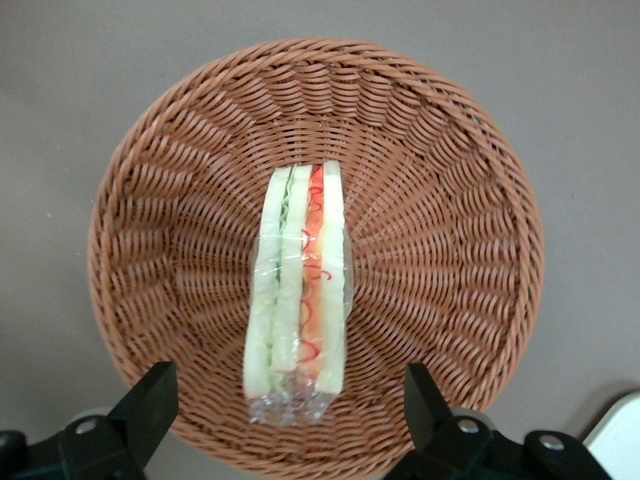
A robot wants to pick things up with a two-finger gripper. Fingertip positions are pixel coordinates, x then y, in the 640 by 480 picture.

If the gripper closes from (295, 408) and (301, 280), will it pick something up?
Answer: No

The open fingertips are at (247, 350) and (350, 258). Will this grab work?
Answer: No

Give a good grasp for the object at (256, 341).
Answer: [[228, 315], [368, 295]]

